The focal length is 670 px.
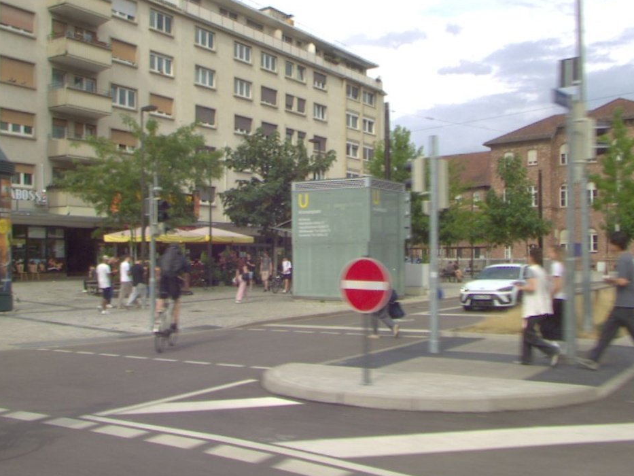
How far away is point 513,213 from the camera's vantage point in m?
46.7

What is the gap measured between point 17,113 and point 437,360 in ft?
107

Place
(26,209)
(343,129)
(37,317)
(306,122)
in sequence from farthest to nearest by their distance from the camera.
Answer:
(343,129) → (306,122) → (26,209) → (37,317)

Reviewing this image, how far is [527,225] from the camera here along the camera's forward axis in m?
46.2

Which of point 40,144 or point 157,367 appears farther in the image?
point 40,144

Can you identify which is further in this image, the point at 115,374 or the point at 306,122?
the point at 306,122

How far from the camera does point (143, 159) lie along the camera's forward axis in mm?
26513

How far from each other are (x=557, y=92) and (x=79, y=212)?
1278 inches

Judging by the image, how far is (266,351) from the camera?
12039 millimetres

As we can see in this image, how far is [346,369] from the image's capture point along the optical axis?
8.99 meters

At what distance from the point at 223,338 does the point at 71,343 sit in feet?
10.4

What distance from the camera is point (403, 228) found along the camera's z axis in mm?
26429

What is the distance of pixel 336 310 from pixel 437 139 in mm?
10492

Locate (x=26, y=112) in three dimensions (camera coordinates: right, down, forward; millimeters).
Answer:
(-16321, -6761, 36346)

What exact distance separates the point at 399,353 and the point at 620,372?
340 cm

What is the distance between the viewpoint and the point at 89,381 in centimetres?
878

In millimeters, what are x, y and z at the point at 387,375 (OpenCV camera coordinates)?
(838, 1591, 8093)

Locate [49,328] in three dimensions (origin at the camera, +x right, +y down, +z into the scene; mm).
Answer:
(-6524, 2128, 15756)

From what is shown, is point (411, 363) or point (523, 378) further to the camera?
point (411, 363)

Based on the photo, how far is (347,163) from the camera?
212 ft

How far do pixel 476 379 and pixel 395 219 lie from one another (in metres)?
18.0

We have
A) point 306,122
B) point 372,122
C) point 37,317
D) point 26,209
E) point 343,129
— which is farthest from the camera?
point 372,122

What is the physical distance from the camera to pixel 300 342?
13368 millimetres
